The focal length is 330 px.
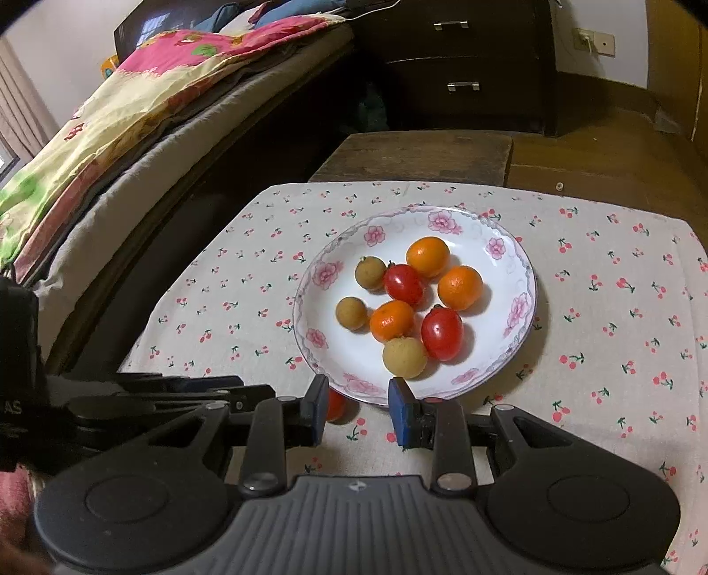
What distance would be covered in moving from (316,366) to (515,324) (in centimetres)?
13.9

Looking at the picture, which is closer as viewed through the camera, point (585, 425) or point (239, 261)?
point (585, 425)

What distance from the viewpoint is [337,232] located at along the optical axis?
361 mm

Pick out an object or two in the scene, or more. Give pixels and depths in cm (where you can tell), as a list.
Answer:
- loose red tomato [336,405]
- bright quilt [132,110]: 36.5 cm
- low wooden bench [421,155]: 42.2 cm
- flowered white plate [309,283]: 27.9 cm

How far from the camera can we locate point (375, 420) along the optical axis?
0.22 metres

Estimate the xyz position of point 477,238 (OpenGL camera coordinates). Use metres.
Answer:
(0.103, 0.059, -0.265)

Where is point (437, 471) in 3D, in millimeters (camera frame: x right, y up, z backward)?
(17, -34, -62)

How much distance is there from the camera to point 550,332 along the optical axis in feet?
0.71

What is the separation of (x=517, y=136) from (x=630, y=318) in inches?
34.00

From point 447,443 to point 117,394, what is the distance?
17.5cm

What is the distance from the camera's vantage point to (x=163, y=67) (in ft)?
1.76

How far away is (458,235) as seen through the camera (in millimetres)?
278

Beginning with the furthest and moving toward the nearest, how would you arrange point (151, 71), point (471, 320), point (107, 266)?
1. point (151, 71)
2. point (107, 266)
3. point (471, 320)

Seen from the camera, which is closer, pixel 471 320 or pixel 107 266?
pixel 471 320

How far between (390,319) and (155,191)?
376mm

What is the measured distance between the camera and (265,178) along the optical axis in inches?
22.28

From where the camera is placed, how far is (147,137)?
363 mm

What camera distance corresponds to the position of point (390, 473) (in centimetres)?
19.9
